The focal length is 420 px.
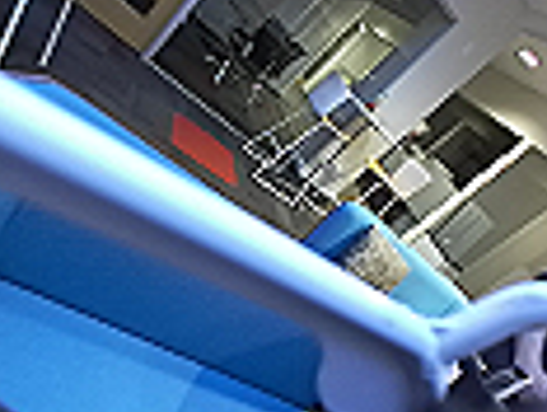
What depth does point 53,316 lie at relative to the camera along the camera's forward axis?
795 millimetres

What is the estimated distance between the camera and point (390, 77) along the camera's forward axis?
3810 mm

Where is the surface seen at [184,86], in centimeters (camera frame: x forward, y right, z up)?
(375.4, -77.7, 104.9)

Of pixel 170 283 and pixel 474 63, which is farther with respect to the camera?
pixel 474 63

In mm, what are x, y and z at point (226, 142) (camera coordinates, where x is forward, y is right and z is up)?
(3619, -394, 538)

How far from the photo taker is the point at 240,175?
131.54 inches

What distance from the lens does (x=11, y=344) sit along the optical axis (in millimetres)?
706

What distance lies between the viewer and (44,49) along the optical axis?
250.8cm

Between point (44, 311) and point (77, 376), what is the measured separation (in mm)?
140

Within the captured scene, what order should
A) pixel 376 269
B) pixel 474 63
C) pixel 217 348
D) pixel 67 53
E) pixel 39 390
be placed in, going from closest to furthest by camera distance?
pixel 39 390
pixel 217 348
pixel 376 269
pixel 67 53
pixel 474 63

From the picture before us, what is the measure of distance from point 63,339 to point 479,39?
13.295 feet

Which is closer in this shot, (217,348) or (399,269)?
(217,348)

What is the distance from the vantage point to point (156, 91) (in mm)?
3304

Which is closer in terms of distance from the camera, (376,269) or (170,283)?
(170,283)

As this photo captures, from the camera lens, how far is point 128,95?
289.1 cm

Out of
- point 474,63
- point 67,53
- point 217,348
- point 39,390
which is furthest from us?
point 474,63

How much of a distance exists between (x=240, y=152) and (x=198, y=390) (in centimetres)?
296.0

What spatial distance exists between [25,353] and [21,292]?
0.414 ft

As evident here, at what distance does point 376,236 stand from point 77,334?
1349mm

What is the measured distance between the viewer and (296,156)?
4.121m

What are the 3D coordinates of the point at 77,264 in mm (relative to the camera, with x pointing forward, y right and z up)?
(795, -367, -110)

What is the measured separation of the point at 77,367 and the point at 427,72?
3.816 meters

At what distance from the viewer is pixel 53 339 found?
2.503 ft
